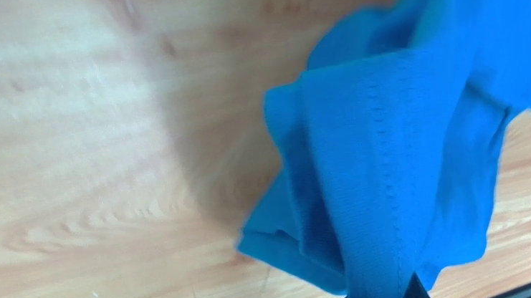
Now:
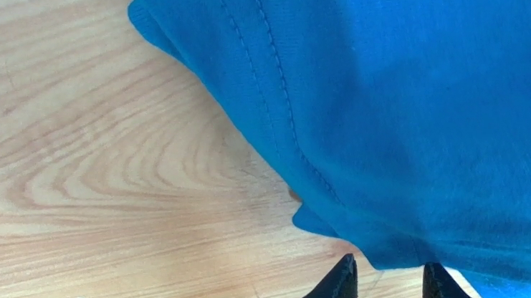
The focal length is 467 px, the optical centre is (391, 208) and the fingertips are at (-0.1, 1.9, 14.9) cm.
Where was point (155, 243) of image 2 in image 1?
[141, 254]
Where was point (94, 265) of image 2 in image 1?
[107, 268]
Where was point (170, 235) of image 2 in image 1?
[149, 248]
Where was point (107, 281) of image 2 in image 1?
[113, 280]
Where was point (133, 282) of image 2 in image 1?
[127, 282]
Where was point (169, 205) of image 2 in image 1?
[150, 228]
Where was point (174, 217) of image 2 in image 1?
[152, 236]
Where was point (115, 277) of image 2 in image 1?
[117, 277]
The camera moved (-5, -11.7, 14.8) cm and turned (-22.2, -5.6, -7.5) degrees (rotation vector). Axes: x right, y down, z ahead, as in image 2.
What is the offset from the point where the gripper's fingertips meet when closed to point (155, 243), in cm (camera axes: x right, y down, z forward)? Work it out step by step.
Match in image 1: (141, 254)
Lens distortion: small
With the camera's turn undone = (141, 254) rotated by (22.2, 5.6, 7.5) degrees = (195, 40)
Disparity in y = 40 - 243 = -203 px
Pixels from centre = 40 - 208 = -168 px
Depth = (focal length · move down - pixels from centre · move ahead) / disparity = (467 · (-11.7) - (-168) · 14.8) / (-203) = (-5463.9 - (-2486.4)) / (-203) = -2977.5 / (-203) = 14.7 cm
Right of the camera = (x - centre x) · depth / focal length = (155 - 391) · 14.7 / 467 = -7.4 cm
Down from the camera = (y - centre y) · depth / focal length = (243 - 208) · 14.7 / 467 = 1.1 cm
From the fingertips = (right, down, depth) - fingertips = (-7.4, 1.1, 14.7) - (-0.1, 1.9, 14.9) = (-7.3, -0.8, -0.2) cm
Between the fingers? no
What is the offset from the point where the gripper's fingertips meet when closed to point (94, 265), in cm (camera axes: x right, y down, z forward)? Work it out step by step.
Match in image 1: (107, 268)
Lens distortion: small
With the camera's turn undone = (107, 268) rotated by (22.2, 5.6, 7.5) degrees = (163, 51)
Disparity in y = 51 - 265 = -214 px
Pixels from centre = 51 - 208 = -157 px
Depth = (focal length · move down - pixels from centre · move ahead) / disparity = (467 · (-11.7) - (-157) · 14.8) / (-214) = (-5463.9 - (-2323.6)) / (-214) = -3140.3 / (-214) = 14.7 cm
Right of the camera = (x - centre x) · depth / focal length = (94 - 391) · 14.7 / 467 = -9.3 cm
Down from the camera = (y - centre y) · depth / focal length = (265 - 208) · 14.7 / 467 = 1.8 cm
From the fingertips = (right, down, depth) - fingertips = (-9.3, 1.8, 14.7) - (-0.1, 1.9, 14.9) = (-9.2, -0.1, -0.2) cm
Between the fingers? no
